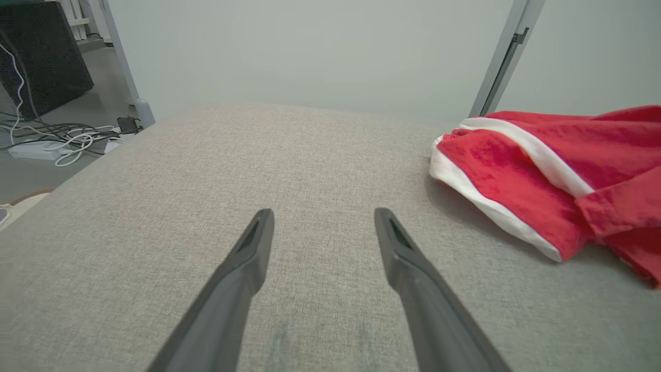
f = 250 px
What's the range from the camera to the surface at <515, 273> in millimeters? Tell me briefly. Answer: About 181 millimeters.
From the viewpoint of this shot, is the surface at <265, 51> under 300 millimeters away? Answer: no
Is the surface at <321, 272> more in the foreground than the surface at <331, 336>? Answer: no
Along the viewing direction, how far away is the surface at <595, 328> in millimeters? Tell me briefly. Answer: Roughly 155 millimeters from the viewpoint.
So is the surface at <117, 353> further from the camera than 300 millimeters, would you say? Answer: no
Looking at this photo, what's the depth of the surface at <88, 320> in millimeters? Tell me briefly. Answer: Looks like 149 millimeters.
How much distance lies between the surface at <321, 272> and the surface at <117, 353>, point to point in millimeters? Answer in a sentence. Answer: They're about 127 millimeters apart.
